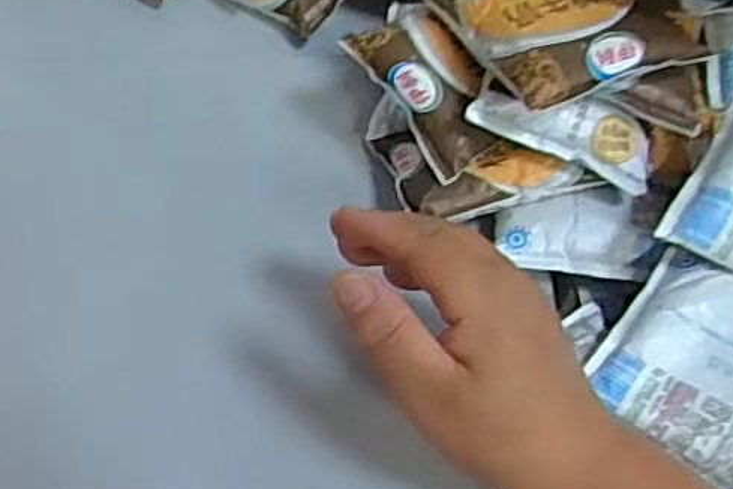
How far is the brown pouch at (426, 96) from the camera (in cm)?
45.4
